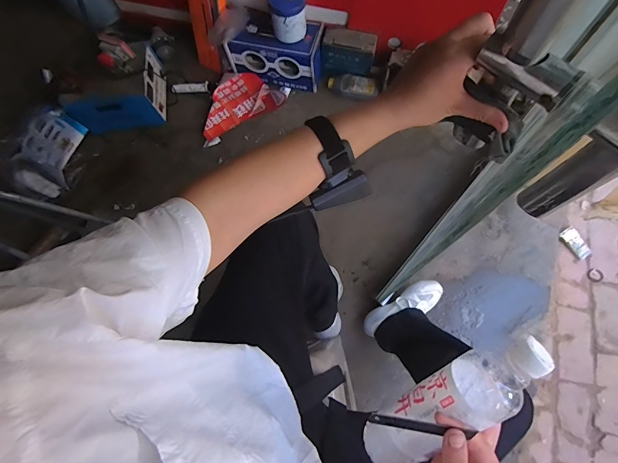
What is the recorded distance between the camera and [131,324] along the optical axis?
24.3 cm

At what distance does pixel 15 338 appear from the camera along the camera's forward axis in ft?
0.627

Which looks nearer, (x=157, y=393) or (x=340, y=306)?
(x=157, y=393)

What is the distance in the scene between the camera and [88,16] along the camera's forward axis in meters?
1.442

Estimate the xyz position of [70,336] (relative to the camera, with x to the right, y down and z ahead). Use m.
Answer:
(-0.133, 0.059, 0.205)

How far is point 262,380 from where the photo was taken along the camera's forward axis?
45.5cm

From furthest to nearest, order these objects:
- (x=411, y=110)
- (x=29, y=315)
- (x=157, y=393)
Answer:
(x=411, y=110) → (x=157, y=393) → (x=29, y=315)

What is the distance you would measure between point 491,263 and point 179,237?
111.3 centimetres

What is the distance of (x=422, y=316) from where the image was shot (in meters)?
1.020

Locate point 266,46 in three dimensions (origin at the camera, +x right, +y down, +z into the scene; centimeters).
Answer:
(-14.9, -64.7, 124.7)

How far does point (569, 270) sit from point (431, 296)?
654 mm

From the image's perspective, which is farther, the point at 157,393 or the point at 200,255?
the point at 200,255

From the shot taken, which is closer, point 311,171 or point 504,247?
point 311,171

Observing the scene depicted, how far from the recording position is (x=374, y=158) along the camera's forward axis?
128.1cm

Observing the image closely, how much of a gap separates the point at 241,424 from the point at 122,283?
181 millimetres

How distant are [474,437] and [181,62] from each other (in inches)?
60.25

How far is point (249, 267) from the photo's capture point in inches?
25.60

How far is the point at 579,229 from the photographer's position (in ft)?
4.393

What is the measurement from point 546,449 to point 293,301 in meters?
1.078

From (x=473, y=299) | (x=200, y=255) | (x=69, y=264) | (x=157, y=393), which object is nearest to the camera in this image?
(x=69, y=264)

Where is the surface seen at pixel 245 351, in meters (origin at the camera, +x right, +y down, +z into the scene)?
(-0.077, 0.146, 0.441)

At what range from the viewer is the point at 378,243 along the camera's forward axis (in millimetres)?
1196

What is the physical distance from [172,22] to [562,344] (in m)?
1.926
